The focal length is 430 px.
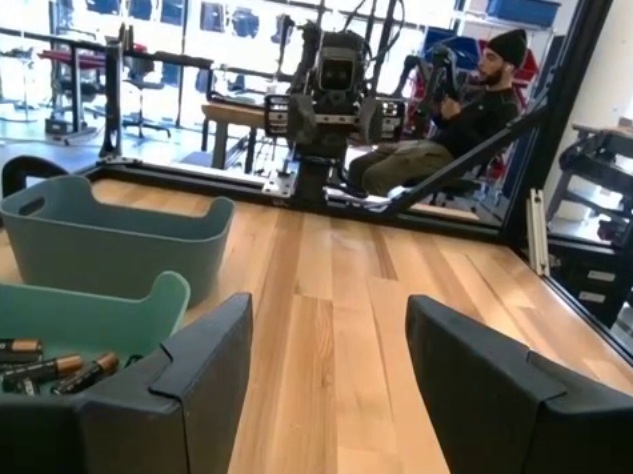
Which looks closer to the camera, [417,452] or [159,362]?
[159,362]

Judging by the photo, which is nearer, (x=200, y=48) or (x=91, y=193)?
(x=91, y=193)

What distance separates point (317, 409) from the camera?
32.3 cm

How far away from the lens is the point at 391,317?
472 mm

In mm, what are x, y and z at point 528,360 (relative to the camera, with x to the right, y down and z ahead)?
(35, 20, 73)

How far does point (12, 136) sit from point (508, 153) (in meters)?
3.900

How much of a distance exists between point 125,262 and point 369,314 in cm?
25.2

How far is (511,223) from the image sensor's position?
0.771 metres

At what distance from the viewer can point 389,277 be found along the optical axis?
56.8cm

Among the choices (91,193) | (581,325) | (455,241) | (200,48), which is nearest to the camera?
(91,193)

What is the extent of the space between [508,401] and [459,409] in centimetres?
1.7

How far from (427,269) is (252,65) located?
287.5 centimetres

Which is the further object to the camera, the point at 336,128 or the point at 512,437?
the point at 336,128

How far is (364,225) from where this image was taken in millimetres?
744

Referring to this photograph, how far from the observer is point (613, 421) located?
48mm

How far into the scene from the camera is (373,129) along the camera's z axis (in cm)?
55.5

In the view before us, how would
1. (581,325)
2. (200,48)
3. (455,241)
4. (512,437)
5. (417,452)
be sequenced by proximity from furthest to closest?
(200,48) → (455,241) → (581,325) → (417,452) → (512,437)

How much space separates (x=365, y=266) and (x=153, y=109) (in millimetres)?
3339

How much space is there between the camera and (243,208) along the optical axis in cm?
71.6

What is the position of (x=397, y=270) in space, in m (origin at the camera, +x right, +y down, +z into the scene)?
(0.109, 0.046, 0.592)

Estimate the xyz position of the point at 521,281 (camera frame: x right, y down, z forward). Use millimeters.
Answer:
(296, 65, 637)

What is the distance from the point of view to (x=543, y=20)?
125.93 inches

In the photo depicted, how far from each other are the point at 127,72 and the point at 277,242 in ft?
10.842
